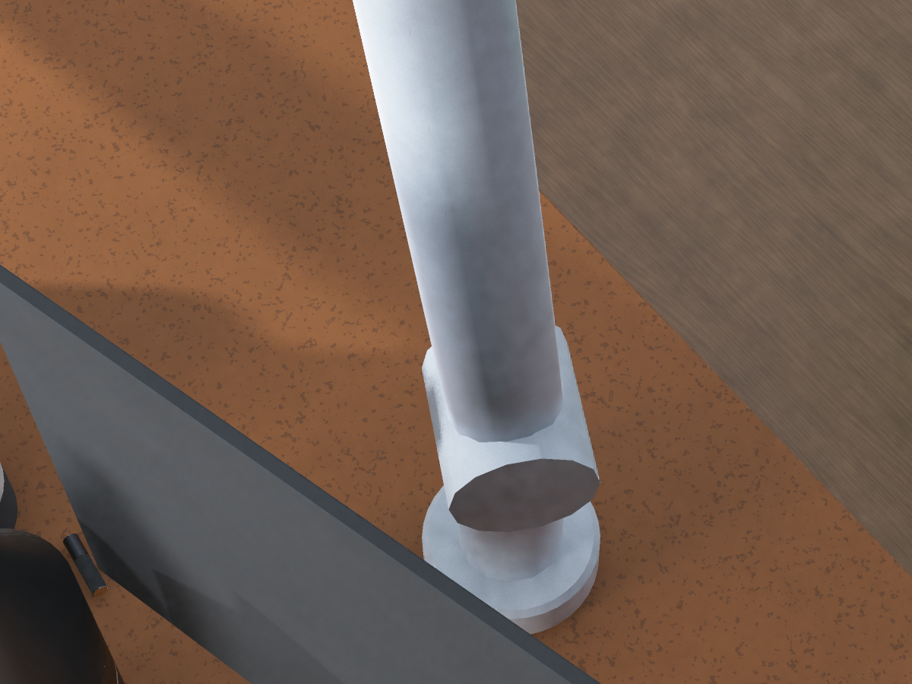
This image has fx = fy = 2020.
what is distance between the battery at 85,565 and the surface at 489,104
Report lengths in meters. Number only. 0.56
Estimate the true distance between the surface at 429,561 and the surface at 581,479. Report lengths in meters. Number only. 0.18
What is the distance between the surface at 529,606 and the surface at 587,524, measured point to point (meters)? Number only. 0.07
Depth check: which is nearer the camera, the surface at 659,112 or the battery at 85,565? battery at 85,565
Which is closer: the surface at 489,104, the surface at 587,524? surface at 489,104
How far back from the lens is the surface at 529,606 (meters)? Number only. 1.23
